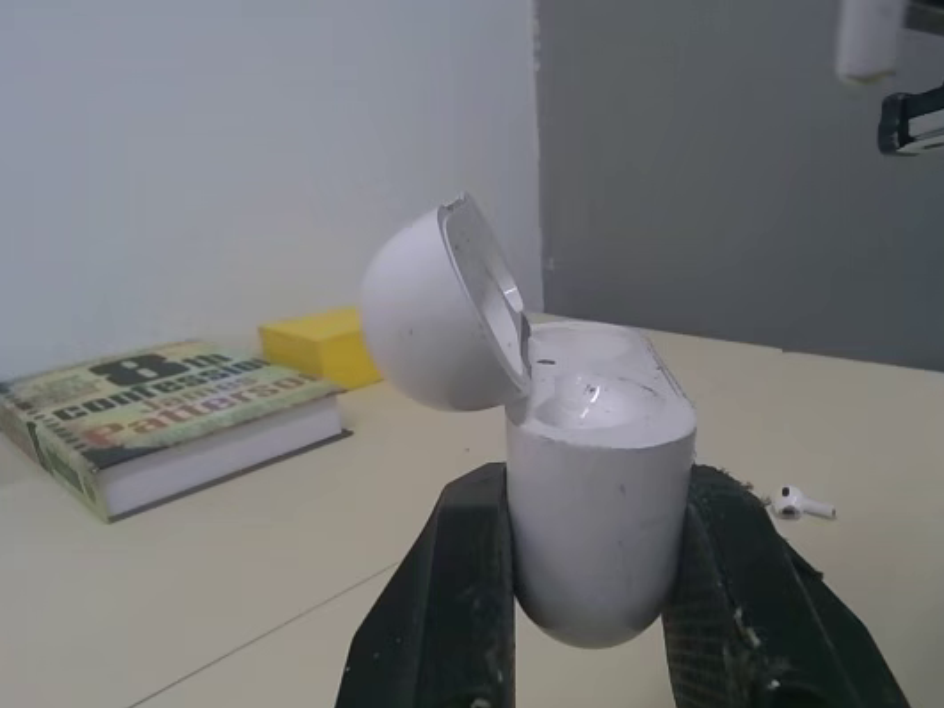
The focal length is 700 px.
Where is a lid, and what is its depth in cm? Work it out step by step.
Pixel: (436, 313)
Opposite edges: (403, 227), (481, 408)
Size in the image = √((481 - 403)² + (408 - 227)²) = 197 px
Physical size ≈ 2.0 cm
Depth = focal length × physical size / size in the image = 700 × 2.0 / 197 = 7.1 cm
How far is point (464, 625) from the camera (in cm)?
6.2
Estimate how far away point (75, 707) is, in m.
0.25
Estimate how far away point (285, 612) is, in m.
0.30
